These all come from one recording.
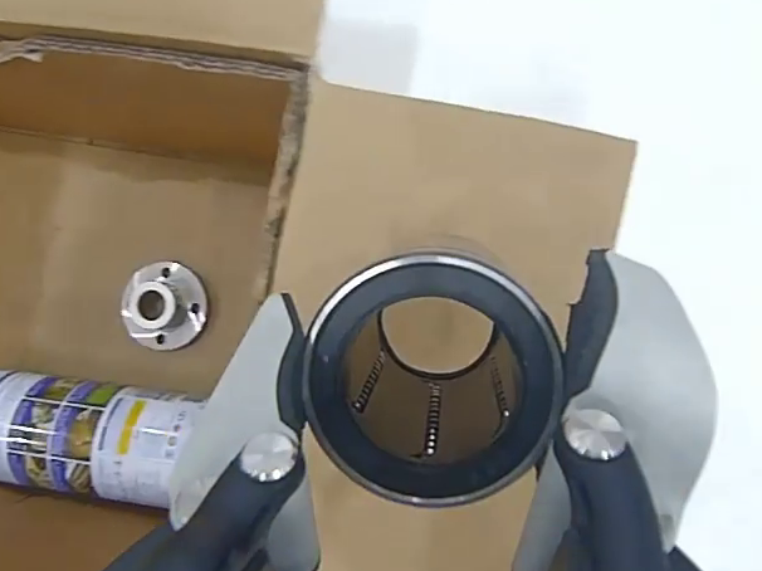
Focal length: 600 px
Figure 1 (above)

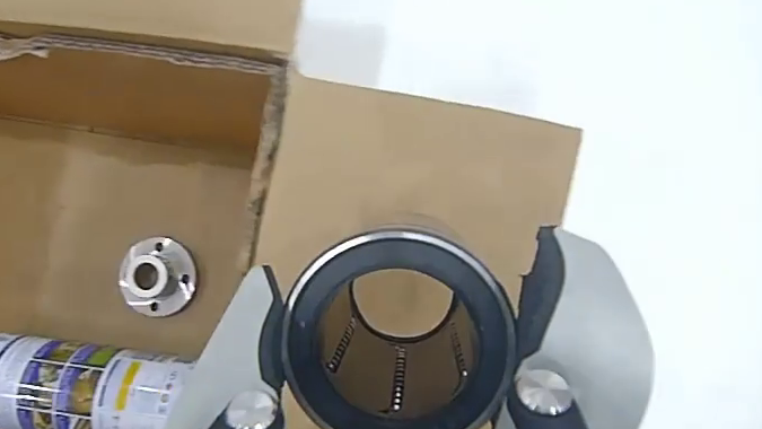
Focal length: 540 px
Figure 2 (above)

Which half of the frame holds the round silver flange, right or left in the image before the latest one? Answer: left
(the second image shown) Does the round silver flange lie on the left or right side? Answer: left
